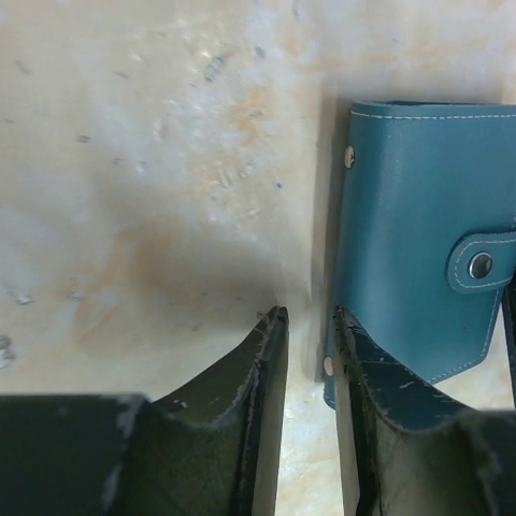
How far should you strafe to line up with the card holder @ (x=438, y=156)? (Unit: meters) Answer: 0.04m to the right, more or less.
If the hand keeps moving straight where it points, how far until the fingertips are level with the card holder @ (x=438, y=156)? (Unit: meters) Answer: 0.03m forward.
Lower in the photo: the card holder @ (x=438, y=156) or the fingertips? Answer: The fingertips are lower in the photo.
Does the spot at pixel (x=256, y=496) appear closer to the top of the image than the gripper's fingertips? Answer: No.
